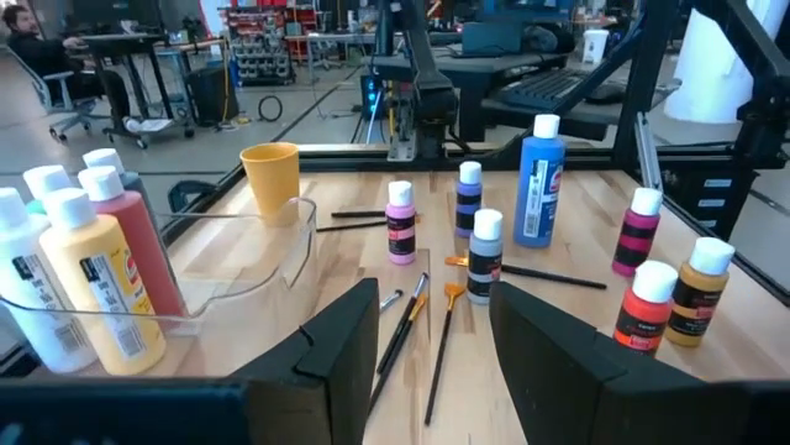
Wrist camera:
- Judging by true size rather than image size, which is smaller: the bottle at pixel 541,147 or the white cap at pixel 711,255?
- The white cap.
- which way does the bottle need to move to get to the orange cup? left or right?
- Left.
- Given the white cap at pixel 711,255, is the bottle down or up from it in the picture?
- Up.
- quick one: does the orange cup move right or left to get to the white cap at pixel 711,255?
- Right.
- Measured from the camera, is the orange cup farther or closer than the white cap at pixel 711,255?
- Farther.
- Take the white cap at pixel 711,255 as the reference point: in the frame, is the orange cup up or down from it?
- Up.
